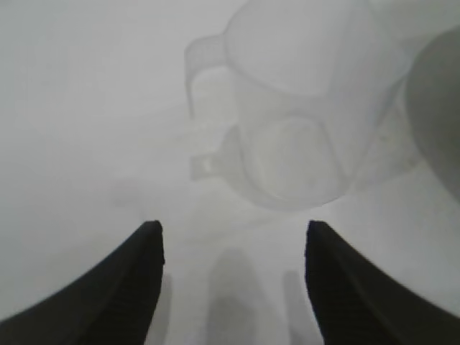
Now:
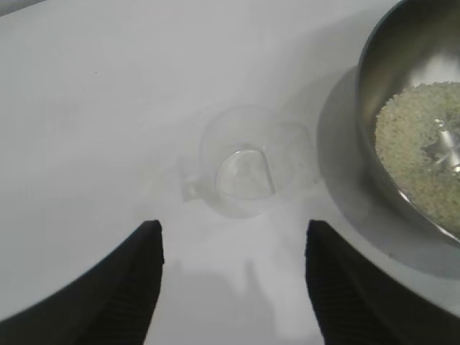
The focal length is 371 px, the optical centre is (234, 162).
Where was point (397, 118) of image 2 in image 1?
out of view
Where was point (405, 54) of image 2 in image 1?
out of view
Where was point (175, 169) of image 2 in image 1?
[185, 140]
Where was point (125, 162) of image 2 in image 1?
[115, 128]
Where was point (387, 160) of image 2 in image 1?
out of view
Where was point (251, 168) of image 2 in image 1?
[303, 143]
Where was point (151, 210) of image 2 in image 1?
[140, 190]
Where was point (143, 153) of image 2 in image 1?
[143, 119]
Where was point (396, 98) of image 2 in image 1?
out of view
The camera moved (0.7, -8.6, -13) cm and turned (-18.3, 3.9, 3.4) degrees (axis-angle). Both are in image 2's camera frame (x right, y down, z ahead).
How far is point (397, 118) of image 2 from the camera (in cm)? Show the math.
Same point in image 1: out of view, so can't triangulate
Depth by eye ≈ 34.0 cm
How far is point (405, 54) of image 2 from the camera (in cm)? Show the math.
Same point in image 1: out of view, so can't triangulate
Depth by eye ≈ 33.2 cm
